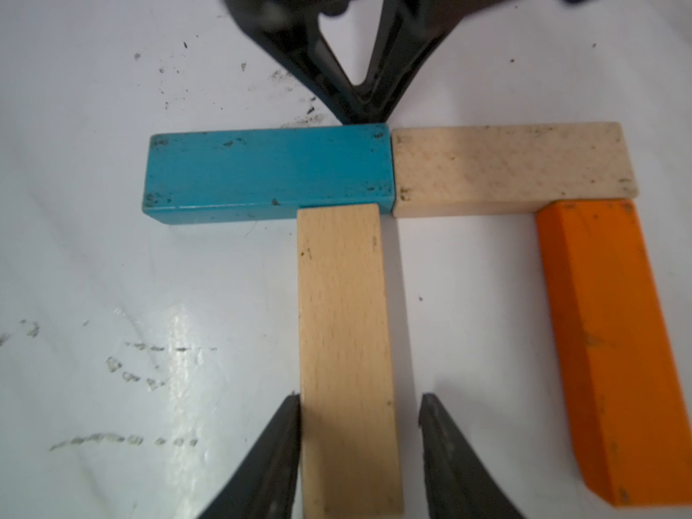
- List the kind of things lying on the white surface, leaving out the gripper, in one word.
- Blocks
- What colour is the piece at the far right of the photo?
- Bright orange
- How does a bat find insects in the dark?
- Many bats make high-pitched calls and listen for the echoes.
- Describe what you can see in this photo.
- Four long blocks lie on a scuffed white surface: one teal, one orange and two plain wood. Two of them form a row along the top, and the other two extend down from it. Dark gripper fingers show at the top and bottom of the photo.
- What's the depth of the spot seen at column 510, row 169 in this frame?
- about 10.3 cm
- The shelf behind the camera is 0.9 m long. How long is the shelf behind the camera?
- 0.9 m
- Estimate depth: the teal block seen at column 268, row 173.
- about 10.5 cm
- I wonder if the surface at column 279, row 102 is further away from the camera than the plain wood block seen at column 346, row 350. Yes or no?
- yes
